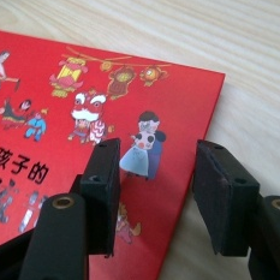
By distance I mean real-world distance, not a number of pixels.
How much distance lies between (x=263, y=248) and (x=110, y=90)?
8.2 centimetres

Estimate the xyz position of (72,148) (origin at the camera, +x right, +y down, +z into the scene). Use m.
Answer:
(-0.027, 0.003, 0.105)

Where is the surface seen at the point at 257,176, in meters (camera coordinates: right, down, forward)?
(0.050, 0.015, 0.113)

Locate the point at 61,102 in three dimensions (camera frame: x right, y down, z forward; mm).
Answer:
(-36, -17, 119)

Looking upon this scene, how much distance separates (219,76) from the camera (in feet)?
0.34

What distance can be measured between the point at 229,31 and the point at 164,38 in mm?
35

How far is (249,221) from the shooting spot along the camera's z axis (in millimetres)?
68

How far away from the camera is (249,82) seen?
0.13 meters

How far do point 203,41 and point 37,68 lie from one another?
0.295 feet

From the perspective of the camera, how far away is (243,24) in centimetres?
14.3

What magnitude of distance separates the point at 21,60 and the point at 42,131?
55mm

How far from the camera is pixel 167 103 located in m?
0.10

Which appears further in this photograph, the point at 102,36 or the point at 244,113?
the point at 102,36

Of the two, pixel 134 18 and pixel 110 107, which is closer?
pixel 110 107

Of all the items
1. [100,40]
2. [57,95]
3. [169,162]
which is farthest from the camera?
[100,40]

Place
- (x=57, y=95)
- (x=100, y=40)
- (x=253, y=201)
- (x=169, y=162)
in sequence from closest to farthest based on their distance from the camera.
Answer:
(x=253, y=201), (x=169, y=162), (x=57, y=95), (x=100, y=40)

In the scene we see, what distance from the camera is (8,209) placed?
9.7 centimetres

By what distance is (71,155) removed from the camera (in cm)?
10.3

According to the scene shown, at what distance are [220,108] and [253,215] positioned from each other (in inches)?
2.74

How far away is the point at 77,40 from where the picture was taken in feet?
0.52

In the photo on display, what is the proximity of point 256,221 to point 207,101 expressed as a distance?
0.05m

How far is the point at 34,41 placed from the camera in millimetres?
148

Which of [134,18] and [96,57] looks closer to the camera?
[96,57]
